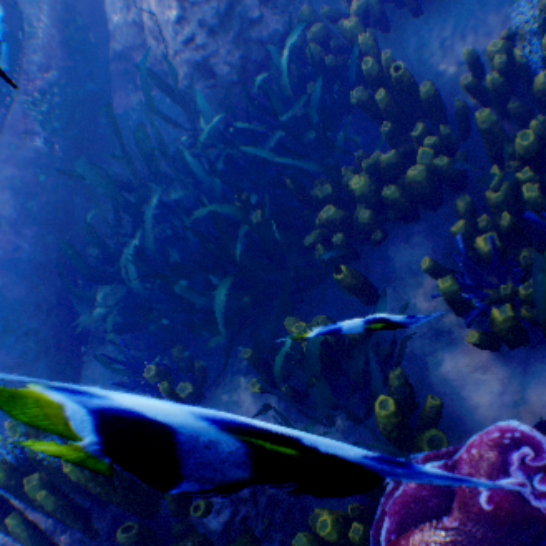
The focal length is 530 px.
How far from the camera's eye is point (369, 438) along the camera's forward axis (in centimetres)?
370

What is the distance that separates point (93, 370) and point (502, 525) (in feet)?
17.2

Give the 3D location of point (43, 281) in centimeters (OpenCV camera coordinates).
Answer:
(-248, 15, 632)

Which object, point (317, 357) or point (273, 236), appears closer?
point (317, 357)

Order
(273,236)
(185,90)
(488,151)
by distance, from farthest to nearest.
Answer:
1. (185,90)
2. (273,236)
3. (488,151)

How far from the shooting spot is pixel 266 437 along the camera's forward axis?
1.51 feet

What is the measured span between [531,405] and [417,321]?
1856mm

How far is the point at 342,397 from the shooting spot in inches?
160

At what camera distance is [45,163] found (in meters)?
6.67

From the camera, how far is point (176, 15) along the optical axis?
5962 millimetres

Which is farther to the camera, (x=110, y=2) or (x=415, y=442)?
(x=110, y=2)

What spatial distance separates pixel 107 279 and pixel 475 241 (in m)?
3.80

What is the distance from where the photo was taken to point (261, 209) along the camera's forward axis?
4.90 m

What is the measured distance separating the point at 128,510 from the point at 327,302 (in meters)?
2.37

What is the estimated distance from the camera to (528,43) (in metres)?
4.26

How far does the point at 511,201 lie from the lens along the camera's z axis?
12.3 ft

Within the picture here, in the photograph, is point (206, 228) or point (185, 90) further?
point (185, 90)

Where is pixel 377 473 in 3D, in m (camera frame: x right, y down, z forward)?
(0.12, 0.23, 0.56)

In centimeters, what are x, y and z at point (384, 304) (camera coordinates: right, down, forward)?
(85, 25, 396)

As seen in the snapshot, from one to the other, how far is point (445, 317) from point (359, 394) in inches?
35.5

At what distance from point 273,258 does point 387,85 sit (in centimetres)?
186

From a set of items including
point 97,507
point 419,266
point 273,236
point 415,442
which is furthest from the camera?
point 273,236

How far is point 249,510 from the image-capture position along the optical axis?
129 inches
